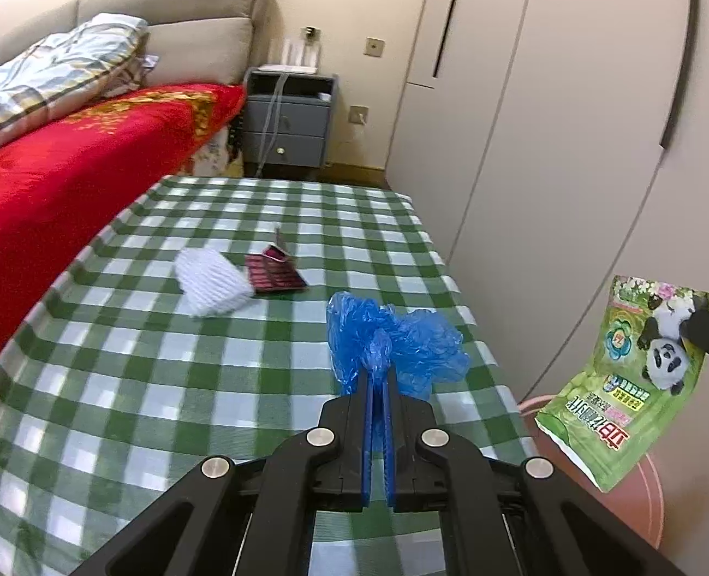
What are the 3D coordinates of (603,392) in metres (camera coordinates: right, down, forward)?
(0.159, 0.068, 0.165)

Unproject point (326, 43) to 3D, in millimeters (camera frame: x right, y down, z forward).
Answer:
(-147, -1085, 1205)

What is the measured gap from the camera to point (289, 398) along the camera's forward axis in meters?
0.246

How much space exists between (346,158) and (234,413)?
1513mm

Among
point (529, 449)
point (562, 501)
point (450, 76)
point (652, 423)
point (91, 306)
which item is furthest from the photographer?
point (450, 76)

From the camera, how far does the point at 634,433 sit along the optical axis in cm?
12.8

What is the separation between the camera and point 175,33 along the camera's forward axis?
0.854 meters

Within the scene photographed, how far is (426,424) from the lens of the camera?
85 millimetres

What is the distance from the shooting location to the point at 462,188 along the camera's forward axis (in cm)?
79.8

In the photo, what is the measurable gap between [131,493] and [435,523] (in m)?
0.203

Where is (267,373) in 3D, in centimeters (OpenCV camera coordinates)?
(-7.2, 6.9, 26.1)

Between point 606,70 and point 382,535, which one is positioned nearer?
point 382,535

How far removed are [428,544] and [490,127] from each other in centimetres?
77.2

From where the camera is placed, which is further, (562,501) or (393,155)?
(393,155)

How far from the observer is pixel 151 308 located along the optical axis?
0.292m

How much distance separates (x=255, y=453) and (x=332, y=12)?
1609 mm

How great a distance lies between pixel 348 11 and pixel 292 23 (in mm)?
252

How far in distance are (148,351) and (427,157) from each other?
102.4cm

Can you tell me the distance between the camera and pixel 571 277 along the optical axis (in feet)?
1.415

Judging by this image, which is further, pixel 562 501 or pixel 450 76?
pixel 450 76

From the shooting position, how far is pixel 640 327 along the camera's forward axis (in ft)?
0.476

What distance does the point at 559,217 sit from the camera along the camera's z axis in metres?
0.460

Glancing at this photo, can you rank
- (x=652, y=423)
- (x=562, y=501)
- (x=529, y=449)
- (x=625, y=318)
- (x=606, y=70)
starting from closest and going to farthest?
(x=562, y=501)
(x=652, y=423)
(x=625, y=318)
(x=529, y=449)
(x=606, y=70)
